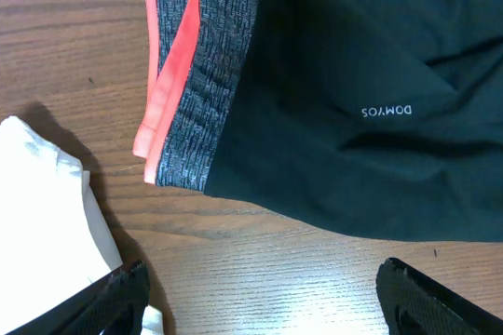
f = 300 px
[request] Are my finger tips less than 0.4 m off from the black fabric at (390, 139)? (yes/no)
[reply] Yes
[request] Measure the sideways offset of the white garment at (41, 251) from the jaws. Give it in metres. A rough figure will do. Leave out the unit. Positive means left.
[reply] 0.16
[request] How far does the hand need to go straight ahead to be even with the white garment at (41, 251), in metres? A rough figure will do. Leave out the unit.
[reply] 0.10
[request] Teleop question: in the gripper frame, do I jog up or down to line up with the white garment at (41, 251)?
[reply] down
